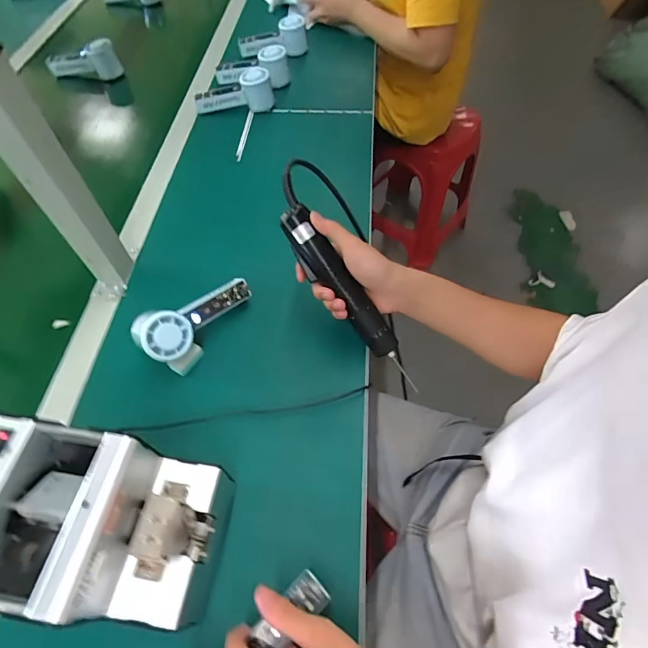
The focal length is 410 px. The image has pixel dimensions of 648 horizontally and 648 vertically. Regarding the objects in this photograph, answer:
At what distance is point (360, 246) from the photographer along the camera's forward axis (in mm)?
440

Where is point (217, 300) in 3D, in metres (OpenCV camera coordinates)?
(-0.137, -0.030, 0.523)

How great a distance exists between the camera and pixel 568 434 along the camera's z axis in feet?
1.049

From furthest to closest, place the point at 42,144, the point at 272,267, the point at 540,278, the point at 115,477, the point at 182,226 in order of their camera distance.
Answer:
the point at 540,278
the point at 272,267
the point at 182,226
the point at 42,144
the point at 115,477

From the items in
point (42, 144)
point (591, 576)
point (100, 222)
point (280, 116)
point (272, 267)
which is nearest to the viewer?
point (591, 576)

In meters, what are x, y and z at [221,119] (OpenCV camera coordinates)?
(-0.206, -0.411, 0.819)

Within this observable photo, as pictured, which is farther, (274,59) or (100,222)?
(274,59)

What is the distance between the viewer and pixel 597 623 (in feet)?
0.802

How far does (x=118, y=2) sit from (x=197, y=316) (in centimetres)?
108.2

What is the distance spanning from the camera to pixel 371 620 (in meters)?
0.580

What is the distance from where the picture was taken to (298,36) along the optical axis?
891 millimetres

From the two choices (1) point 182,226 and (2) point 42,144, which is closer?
(2) point 42,144

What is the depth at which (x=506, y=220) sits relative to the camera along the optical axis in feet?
5.448

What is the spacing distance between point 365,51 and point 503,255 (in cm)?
95.8

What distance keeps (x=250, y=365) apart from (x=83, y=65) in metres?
0.803

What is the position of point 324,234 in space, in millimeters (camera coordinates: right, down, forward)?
(0, -98, 449)

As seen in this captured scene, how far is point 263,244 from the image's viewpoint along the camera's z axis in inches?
28.69

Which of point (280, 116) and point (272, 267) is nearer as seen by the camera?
point (272, 267)

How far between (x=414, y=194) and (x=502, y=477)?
4.943 feet

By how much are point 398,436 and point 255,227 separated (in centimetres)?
42.8

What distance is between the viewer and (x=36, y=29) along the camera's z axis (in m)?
1.245

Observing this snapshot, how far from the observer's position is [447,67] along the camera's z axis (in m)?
0.983

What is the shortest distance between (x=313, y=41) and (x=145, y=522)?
1.036m
